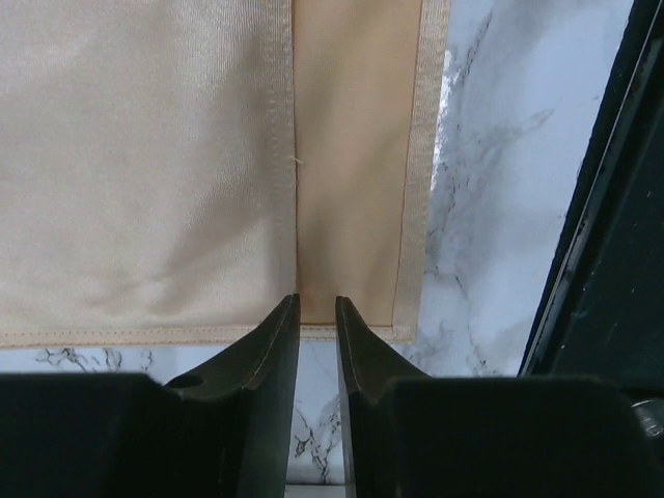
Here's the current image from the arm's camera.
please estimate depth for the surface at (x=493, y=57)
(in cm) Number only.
12.1
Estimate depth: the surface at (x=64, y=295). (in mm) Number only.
162
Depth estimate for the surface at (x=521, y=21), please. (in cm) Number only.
11.6
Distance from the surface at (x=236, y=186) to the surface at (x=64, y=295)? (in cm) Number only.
8.9
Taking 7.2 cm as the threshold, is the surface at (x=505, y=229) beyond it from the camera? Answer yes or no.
yes
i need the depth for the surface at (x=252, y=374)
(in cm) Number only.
7.9
